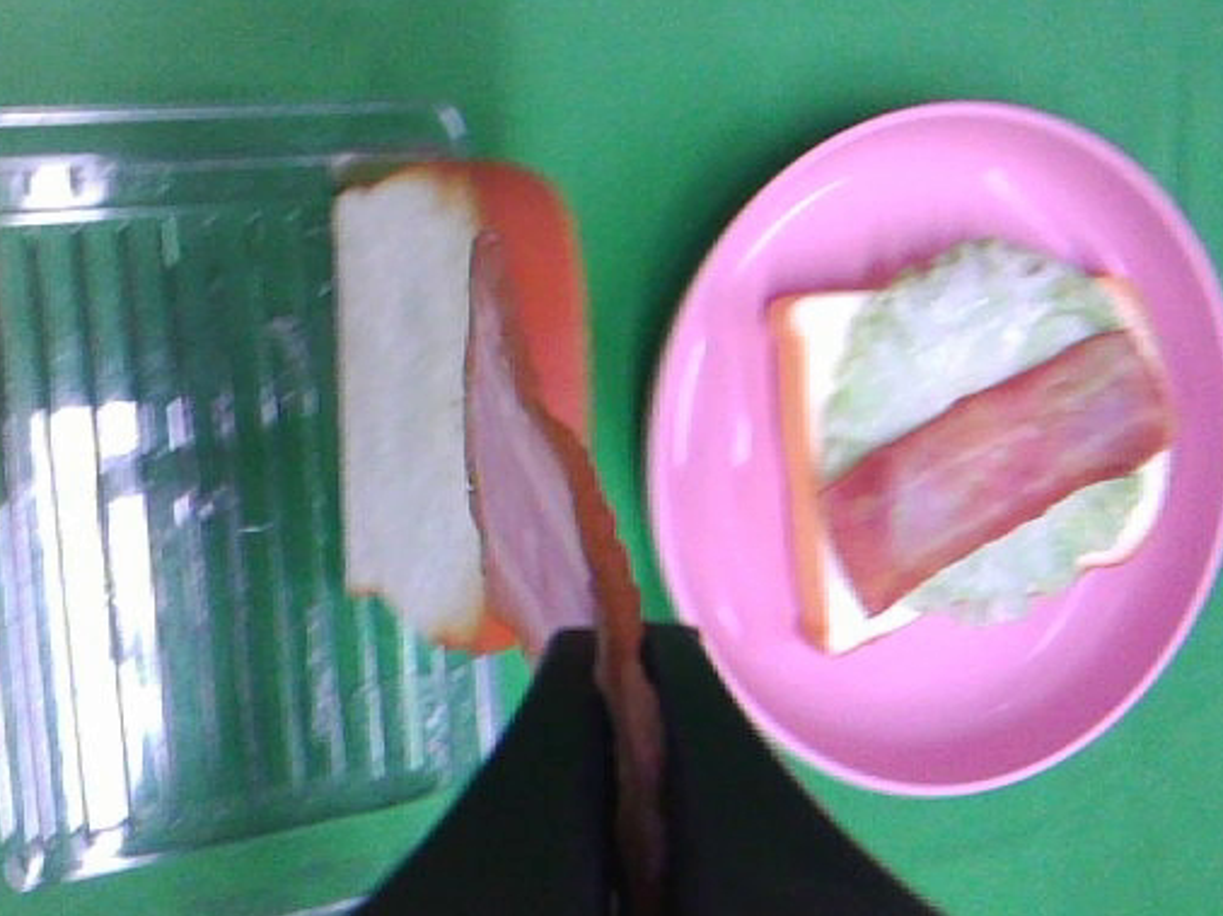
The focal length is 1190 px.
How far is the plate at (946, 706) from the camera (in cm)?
36.5
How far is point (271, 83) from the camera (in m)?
0.33
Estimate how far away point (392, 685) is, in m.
0.35
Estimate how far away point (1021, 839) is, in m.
0.42
